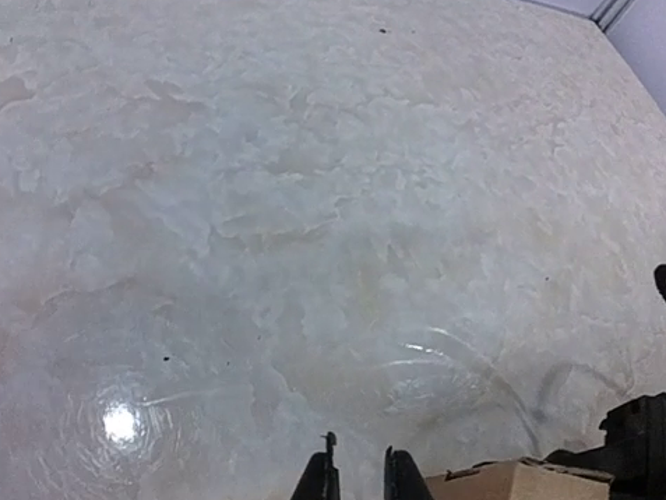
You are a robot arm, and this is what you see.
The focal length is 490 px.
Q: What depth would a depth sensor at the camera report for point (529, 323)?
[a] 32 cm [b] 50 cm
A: a
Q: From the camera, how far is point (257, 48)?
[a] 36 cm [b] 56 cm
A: a
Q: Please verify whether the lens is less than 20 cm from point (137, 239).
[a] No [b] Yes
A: a
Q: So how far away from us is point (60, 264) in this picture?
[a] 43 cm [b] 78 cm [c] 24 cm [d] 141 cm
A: c
